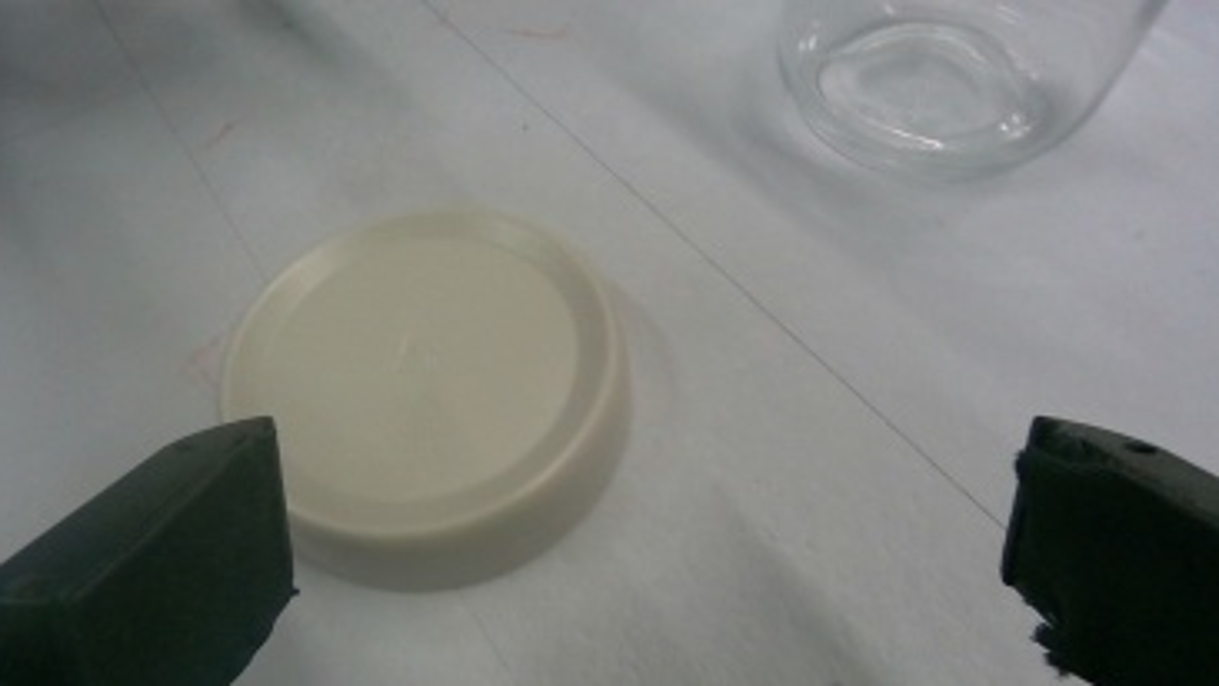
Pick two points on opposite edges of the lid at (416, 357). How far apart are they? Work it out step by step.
Actual span: about 8.2 cm
Endpoints: (349, 234), (527, 558)
Span in pixels = sqrt((527 - 349)^2 + (558 - 234)^2) = 370 px
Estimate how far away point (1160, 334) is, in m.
0.16
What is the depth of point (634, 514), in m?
0.15
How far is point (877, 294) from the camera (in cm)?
17.2
